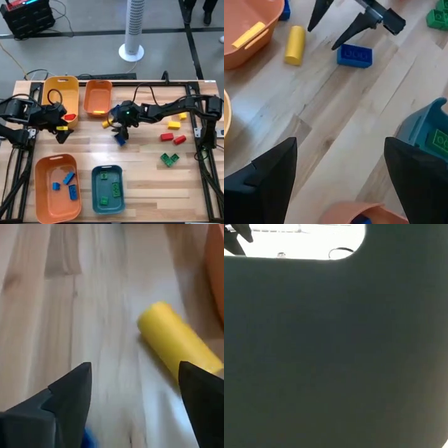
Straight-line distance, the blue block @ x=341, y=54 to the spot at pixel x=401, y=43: 16.1 centimeters.
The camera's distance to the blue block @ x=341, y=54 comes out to 37.3 centimeters.
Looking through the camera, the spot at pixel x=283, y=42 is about 35.8 centimeters away.
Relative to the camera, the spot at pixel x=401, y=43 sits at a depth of 45.2 centimeters.
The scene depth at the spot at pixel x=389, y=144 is 9.9 centimeters.
